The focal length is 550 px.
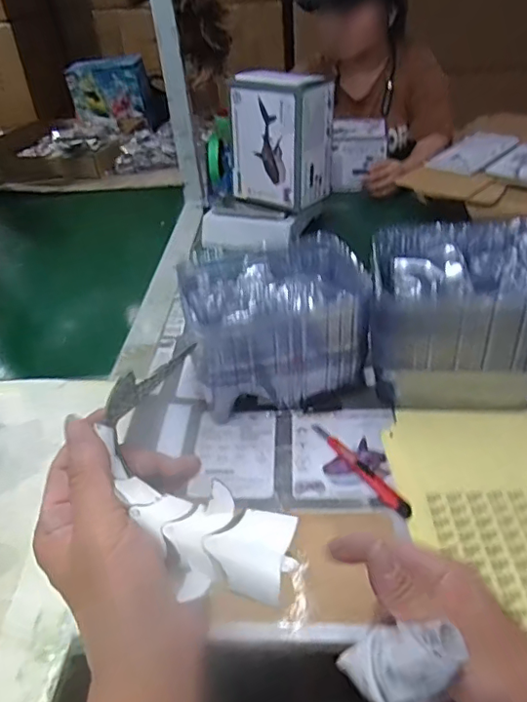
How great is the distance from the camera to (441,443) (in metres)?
0.617

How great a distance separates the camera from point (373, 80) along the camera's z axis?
1338 mm

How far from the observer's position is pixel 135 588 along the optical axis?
273 millimetres

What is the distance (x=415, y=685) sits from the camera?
0.908 feet

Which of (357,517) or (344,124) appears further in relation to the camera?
(344,124)

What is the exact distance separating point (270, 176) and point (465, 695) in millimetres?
826

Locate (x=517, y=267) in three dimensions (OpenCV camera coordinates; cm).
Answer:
(28.8, -9.4, 61.7)

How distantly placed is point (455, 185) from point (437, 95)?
0.425 meters

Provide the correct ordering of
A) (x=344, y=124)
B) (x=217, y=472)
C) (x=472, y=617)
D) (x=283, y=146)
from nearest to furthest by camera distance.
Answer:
1. (x=472, y=617)
2. (x=217, y=472)
3. (x=283, y=146)
4. (x=344, y=124)

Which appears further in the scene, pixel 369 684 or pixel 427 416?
pixel 427 416

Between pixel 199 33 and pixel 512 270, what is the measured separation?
0.769m

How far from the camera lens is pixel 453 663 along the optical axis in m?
0.270

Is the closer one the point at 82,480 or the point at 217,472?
the point at 82,480

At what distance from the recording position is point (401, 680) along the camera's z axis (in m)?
0.283

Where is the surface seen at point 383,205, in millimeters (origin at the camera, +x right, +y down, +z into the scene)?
(261, -318, 1189)

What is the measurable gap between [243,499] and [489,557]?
0.235 m

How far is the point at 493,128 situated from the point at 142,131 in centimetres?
92.4

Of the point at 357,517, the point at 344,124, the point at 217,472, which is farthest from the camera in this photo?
the point at 344,124

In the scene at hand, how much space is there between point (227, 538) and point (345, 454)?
32.3 cm

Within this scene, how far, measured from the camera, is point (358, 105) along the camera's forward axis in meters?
1.396

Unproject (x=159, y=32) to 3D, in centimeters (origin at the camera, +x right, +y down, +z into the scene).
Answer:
(-19.6, -60.2, 103.1)

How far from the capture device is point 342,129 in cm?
122.9

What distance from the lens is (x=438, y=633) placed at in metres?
0.277
